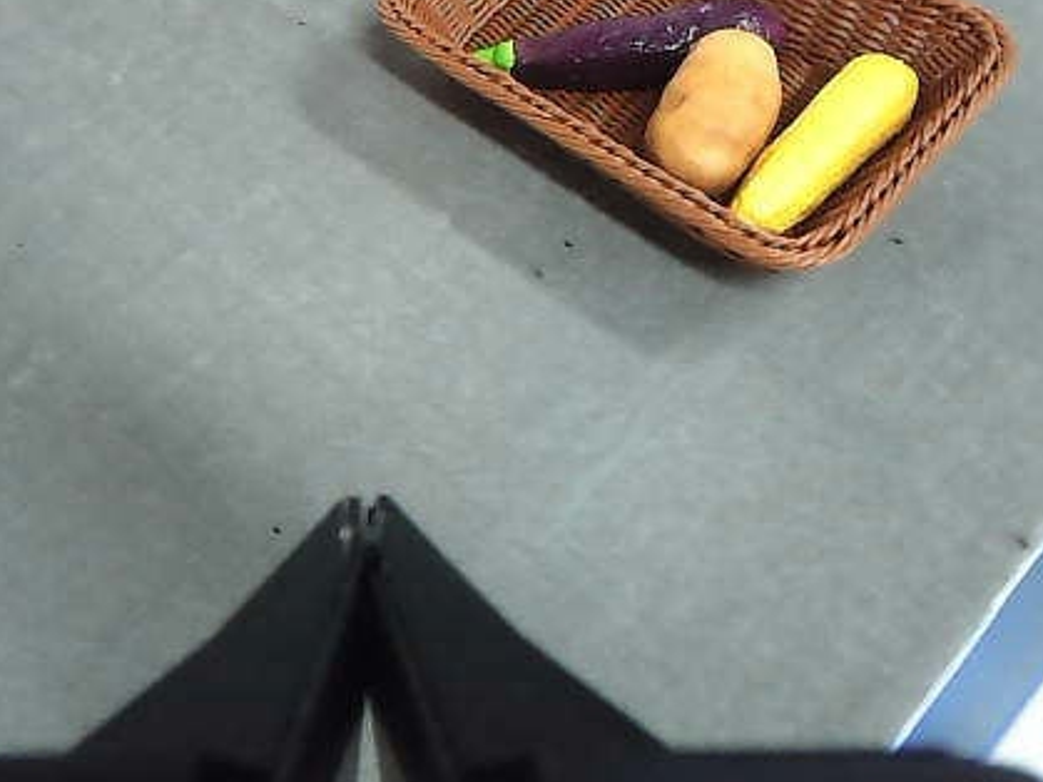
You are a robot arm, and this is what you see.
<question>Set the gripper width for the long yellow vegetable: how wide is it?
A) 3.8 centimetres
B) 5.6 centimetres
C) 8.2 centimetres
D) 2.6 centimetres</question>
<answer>A) 3.8 centimetres</answer>
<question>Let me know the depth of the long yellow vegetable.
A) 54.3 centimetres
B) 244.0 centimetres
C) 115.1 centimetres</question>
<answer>A) 54.3 centimetres</answer>
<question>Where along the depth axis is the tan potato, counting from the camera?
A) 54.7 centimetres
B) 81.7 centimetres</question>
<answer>A) 54.7 centimetres</answer>
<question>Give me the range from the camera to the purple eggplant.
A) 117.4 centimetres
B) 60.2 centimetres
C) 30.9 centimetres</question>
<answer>B) 60.2 centimetres</answer>
